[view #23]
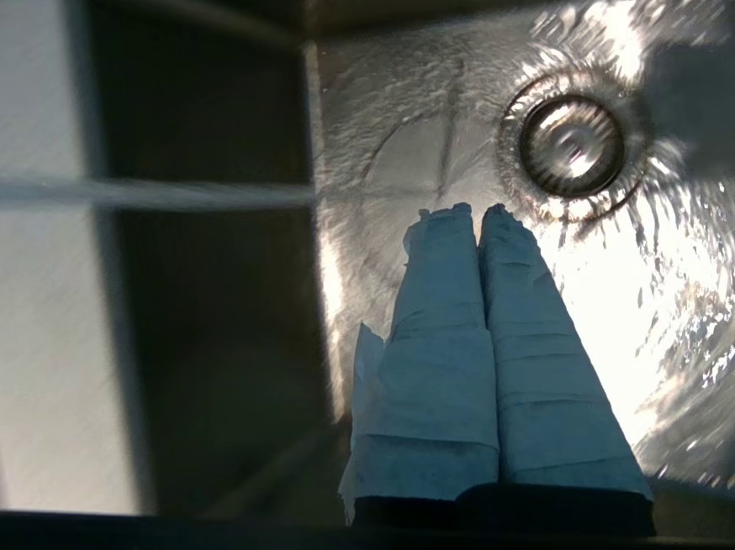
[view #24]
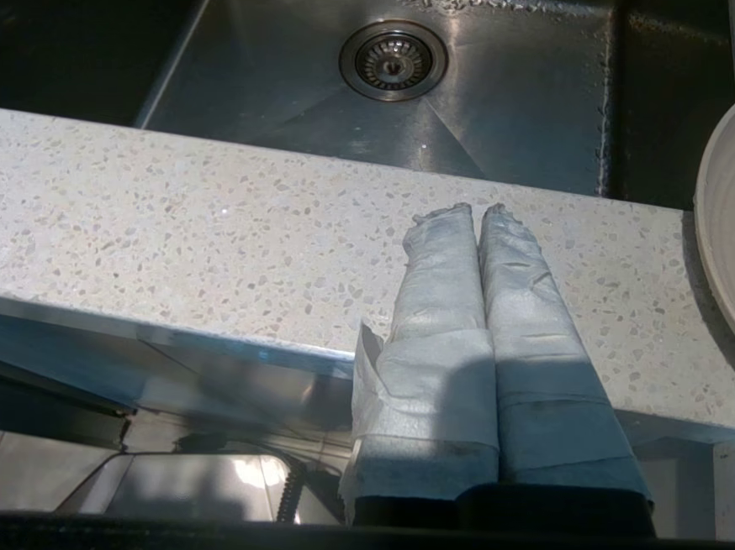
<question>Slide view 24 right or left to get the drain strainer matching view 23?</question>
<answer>Right.</answer>
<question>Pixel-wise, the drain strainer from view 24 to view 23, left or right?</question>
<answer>Right.</answer>
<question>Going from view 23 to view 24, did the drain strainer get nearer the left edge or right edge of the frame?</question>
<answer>Left edge.</answer>
